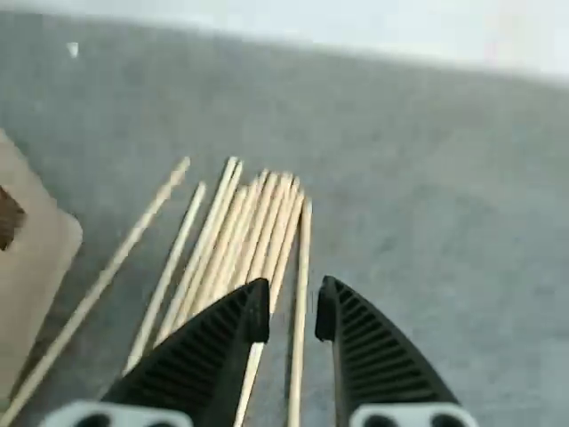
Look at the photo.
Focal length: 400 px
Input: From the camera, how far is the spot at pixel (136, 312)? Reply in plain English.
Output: 233 mm or so.
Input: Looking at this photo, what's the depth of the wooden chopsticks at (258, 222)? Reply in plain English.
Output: It's roughly 268 mm from the lens.
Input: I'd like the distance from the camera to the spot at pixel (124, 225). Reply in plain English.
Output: It's 259 mm away.
